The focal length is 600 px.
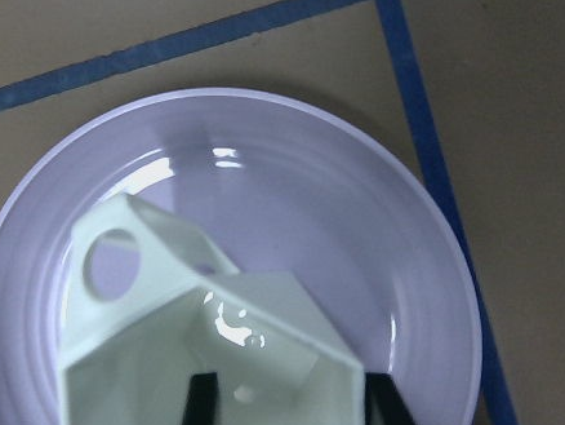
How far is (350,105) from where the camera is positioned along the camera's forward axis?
0.243 m

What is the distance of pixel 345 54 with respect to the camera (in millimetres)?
242

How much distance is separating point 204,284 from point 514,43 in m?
0.154

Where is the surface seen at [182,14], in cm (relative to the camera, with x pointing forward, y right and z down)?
(24.3, -4.2, -8.2)

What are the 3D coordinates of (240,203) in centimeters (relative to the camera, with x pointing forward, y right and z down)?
(24.6, -1.7, -0.4)

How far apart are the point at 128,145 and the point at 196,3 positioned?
0.066 metres

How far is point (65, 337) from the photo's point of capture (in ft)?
0.641

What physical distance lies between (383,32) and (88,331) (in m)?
0.159

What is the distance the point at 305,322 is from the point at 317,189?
0.172ft

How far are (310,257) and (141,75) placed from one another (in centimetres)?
10.4

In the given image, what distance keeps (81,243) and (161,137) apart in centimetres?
5.2

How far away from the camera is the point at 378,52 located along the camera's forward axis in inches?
9.49

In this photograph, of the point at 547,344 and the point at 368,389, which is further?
the point at 547,344

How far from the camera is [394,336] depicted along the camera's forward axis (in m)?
0.246

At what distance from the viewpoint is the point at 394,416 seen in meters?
0.135

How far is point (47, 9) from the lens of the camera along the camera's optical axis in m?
0.246

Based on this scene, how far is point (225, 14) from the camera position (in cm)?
24.3

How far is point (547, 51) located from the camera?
0.239m

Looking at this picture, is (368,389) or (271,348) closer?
(368,389)

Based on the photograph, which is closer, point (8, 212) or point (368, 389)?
point (368, 389)

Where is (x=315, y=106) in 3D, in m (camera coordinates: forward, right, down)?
(0.244, 0.013, -0.043)
